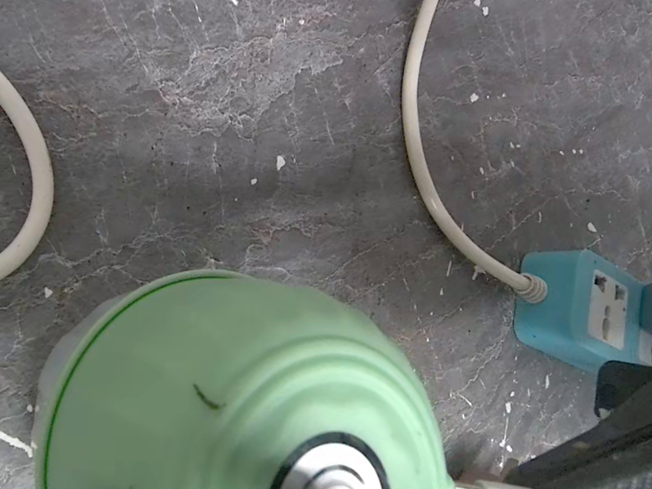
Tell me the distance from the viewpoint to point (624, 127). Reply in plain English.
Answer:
The depth of point (624, 127) is 41.6 centimeters.
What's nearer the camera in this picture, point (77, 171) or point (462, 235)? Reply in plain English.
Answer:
Looking at point (77, 171) and point (462, 235), the camera sits closer to point (77, 171).
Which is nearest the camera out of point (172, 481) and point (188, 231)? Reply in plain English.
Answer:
Measured from the camera, the closer of point (172, 481) and point (188, 231) is point (172, 481).
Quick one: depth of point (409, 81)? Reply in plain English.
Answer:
The camera sees point (409, 81) at a depth of 28.4 centimeters.
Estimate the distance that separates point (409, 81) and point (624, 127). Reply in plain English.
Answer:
The distance from point (409, 81) to point (624, 127) is 20.6 centimeters.
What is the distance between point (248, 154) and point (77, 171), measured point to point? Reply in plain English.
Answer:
The real-world distance between point (248, 154) and point (77, 171) is approximately 7.4 centimeters.
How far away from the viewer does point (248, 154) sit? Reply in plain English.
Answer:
The picture puts point (248, 154) at a depth of 22.5 centimeters.
